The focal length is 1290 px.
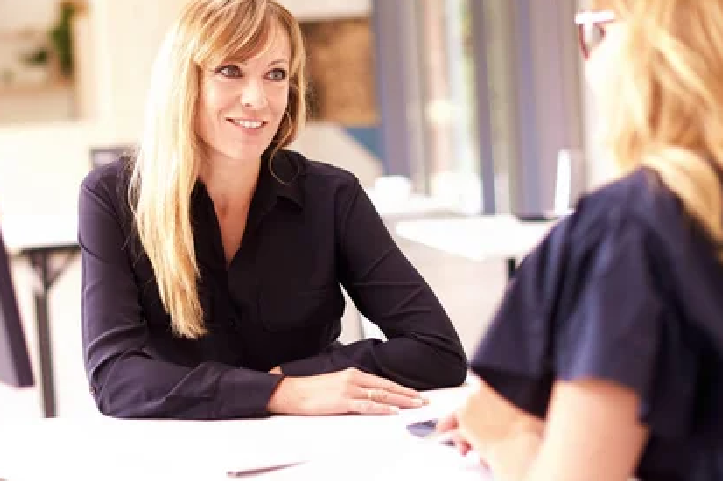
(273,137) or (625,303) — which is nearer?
(625,303)

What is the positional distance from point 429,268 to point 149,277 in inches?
77.4

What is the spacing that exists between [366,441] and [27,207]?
8146 millimetres

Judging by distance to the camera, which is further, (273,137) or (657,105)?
(273,137)

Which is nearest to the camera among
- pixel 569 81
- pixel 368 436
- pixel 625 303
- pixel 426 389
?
pixel 625 303

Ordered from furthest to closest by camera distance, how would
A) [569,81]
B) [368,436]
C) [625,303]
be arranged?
[569,81]
[368,436]
[625,303]

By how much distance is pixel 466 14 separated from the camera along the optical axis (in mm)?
8676

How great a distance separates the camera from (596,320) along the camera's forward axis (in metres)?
1.11

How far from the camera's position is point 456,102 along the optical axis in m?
9.11

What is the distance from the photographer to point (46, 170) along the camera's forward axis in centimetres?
937

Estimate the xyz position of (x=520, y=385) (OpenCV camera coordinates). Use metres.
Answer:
(0.16, 0.14, 1.27)

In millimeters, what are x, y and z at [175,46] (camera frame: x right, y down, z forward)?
(-316, -331, 2173)

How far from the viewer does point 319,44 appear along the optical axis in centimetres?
1212

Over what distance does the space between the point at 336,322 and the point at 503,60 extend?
5.97 m

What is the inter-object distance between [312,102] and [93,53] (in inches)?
349

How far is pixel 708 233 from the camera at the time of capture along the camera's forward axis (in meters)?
1.10

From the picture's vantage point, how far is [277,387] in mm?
1862

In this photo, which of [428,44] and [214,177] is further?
[428,44]

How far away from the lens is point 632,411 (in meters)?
1.12

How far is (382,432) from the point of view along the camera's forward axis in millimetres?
1719

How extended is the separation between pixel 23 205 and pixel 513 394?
8.55 m

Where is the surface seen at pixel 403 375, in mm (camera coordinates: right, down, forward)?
(66, 213, 2039)

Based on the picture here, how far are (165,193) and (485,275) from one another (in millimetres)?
3586
